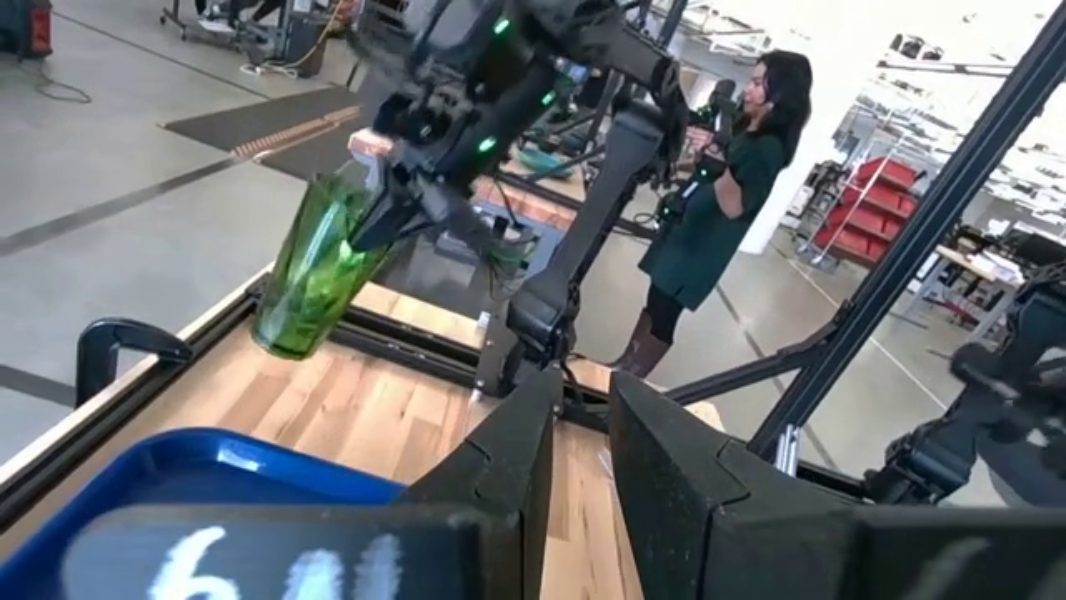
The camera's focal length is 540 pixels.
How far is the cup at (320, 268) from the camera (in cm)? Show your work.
Physical size ≈ 7.3 cm
Opposite edges: (280, 251), (361, 287)
Apparent size = √((361 − 280)² + (287 − 251)²) = 89 px
Depth = focal length × physical size / apparent size = 540 × 7.3 / 89 = 44.3 cm
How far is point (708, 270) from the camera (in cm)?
198.9
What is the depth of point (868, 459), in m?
2.868
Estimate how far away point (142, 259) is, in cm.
215.1
